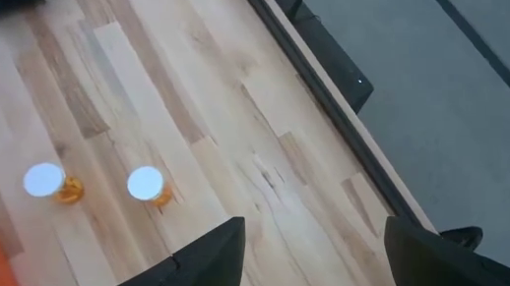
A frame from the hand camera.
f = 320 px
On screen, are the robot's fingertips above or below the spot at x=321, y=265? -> above
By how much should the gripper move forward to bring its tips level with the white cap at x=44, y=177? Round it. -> 28 centimeters
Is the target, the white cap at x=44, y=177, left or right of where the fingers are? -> left
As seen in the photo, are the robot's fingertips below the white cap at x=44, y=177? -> yes
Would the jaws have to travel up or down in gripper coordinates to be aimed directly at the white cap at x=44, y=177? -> down
